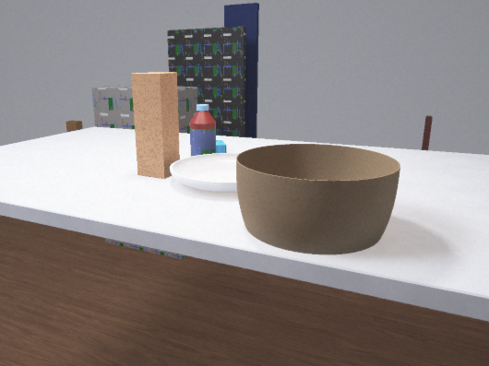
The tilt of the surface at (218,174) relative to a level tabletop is 1°.
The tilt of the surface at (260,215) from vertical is 8°.
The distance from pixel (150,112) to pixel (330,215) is 47.2 cm.
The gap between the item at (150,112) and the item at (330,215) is 24.4 cm.
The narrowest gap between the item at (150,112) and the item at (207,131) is 9.6 cm.
